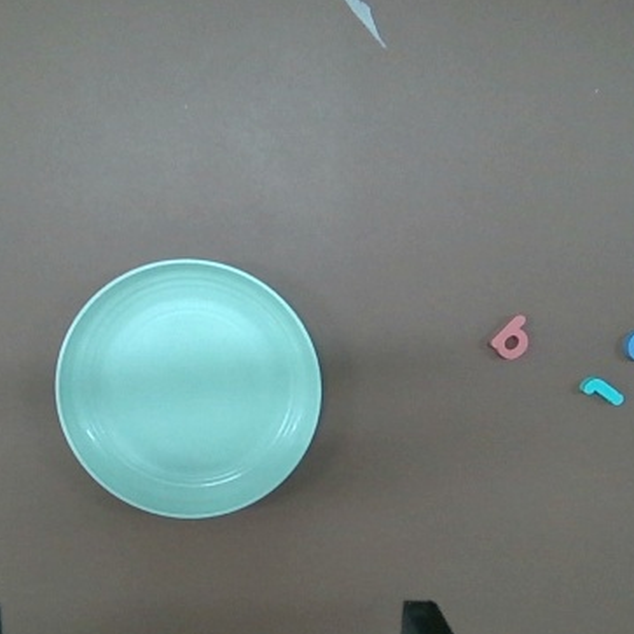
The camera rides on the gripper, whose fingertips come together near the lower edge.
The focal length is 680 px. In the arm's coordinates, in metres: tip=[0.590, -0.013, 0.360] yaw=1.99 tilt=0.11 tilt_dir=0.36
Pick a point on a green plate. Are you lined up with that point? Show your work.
Green plate: pixel (189, 386)
Going straight down, the gripper lands at: (235, 347)
Gap right in the image ≈ -0.038 m
Gap up in the image ≈ -0.030 m
Image right, in the arm's axes = (cos(yaw), sin(yaw)) = (cos(1.99), sin(1.99)) = (-0.407, 0.913)
Image up, in the arm's axes = (-sin(yaw), cos(yaw)) = (-0.913, -0.407)
Move = gap right * image right + gap up * image up = -0.038 * (-0.407, 0.913) + (-0.030) * (-0.913, -0.407) = (0.043, -0.022) m
New position = tip + move = (0.590, -0.013) + (0.043, -0.022) = (0.633, -0.035) m
Distance to move = sqrt(0.043^2 + (-0.022)^2) = 0.048 m
Lined up (within 0.02 m)? 0.048 >= 0.02, so no
